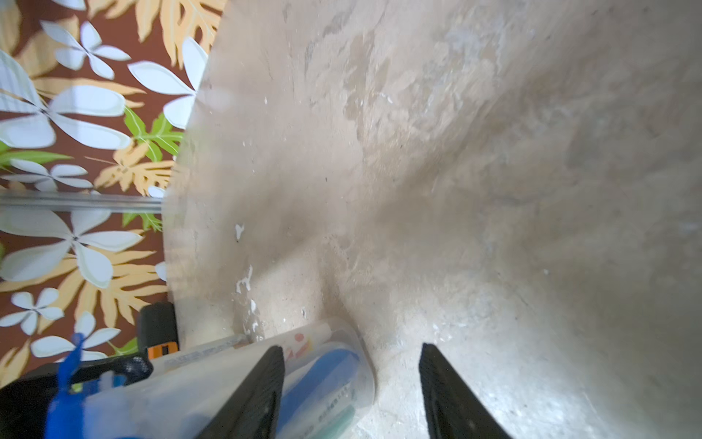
1. What's the approach-axis offset to the white tube near (x=303, y=338) from the fingertips? In cm, please. Answer in a sentence.
The approach-axis offset between the TCP and the white tube near (x=303, y=338) is 5.1 cm.
2. In the gripper frame, what is the left/right and up/down move toward the blue toothbrush near (x=322, y=375)? In cm, please. Answer in a sentence.
For the TCP to aim directly at the blue toothbrush near (x=322, y=375), the required in-plane correction is 1.7 cm left and 5.8 cm down.
3. How far away along the pointing direction is the blue toothbrush near (x=322, y=375) from the gripper fingertips? In cm, please. Answer in a sentence.
Looking down the gripper's axis, the fingertips are behind the blue toothbrush near (x=322, y=375) by 3.1 cm.
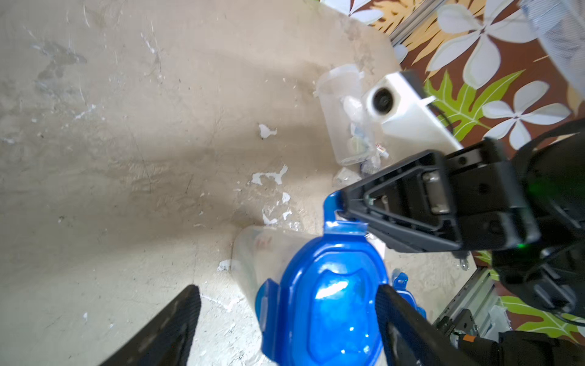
4. What's the approach-axis offset to the blue lid near (x=329, y=304) from the fingertips? In cm, please. Answer in a sentence.
The approach-axis offset between the TCP and the blue lid near (x=329, y=304) is 1.2 cm.
5. In the gripper frame, what is the left/right and up/down move toward the blue lid near (x=329, y=304)? In cm, please. Answer in a sentence.
For the TCP to aim directly at the blue lid near (x=329, y=304), the required in-plane correction is 2.2 cm right and 2.3 cm down.
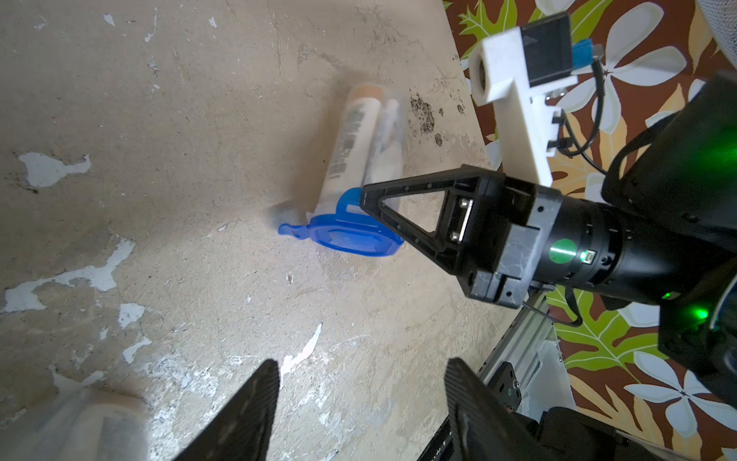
6. What's the approach-axis offset to the toiletry kit near (x=350, y=132) from the fingertips? In cm, please. Answer in a sentence.
The approach-axis offset between the TCP and the toiletry kit near (x=350, y=132) is 18.7 cm.
7. In the gripper frame, what is the left/right and up/down move toward the toiletry kit near (x=350, y=132)? In cm, please. Answer in a sentence.
For the TCP to aim directly at the toiletry kit near (x=350, y=132), the required in-plane correction is 1.5 cm left and 5.4 cm up.
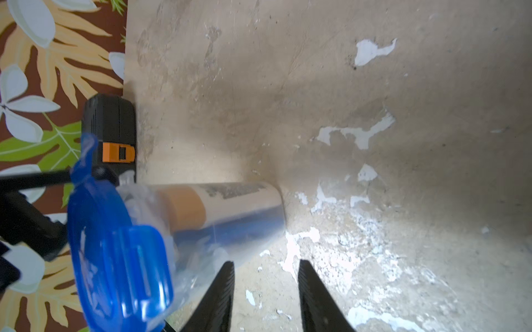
8. What's the approach-axis offset to the jar near (x=230, y=207) from the fingertips? In cm, please. Answer in a sentence.
The approach-axis offset between the TCP and the jar near (x=230, y=207) is 5.0 cm.
